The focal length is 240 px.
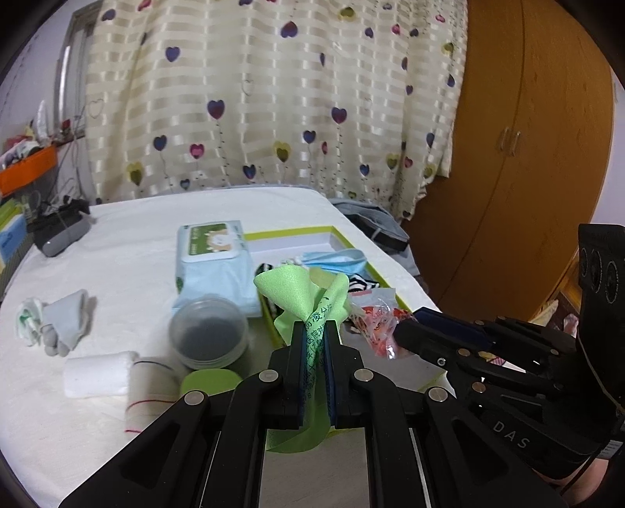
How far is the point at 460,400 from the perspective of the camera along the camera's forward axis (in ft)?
0.254

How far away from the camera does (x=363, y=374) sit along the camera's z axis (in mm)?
77

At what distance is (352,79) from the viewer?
0.648 m

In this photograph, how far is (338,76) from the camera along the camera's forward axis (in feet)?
2.104

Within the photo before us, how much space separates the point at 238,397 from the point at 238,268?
0.612ft

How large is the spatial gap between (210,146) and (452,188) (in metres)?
0.940

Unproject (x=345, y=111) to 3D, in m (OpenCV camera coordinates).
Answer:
(0.120, -0.555, 0.738)

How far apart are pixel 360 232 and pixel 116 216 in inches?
20.73

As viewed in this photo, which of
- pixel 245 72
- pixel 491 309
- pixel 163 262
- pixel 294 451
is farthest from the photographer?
pixel 491 309

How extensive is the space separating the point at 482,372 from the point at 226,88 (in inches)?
30.45

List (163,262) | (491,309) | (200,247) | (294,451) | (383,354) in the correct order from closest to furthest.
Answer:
(294,451) → (383,354) → (200,247) → (163,262) → (491,309)

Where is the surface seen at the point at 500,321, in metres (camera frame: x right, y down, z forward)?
(0.133, 0.039, 0.128)

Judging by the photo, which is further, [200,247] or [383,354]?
[200,247]

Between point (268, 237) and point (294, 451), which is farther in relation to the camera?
point (268, 237)

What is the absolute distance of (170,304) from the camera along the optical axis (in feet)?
0.839

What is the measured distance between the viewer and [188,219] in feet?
1.355

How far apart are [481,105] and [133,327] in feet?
3.890

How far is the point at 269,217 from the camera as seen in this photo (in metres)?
0.455

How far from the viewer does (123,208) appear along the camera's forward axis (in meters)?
0.413

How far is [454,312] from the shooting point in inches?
37.63

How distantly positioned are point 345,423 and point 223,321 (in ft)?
0.495

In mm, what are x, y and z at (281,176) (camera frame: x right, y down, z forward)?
(-105, -307, 787)

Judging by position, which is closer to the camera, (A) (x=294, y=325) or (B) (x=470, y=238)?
(A) (x=294, y=325)
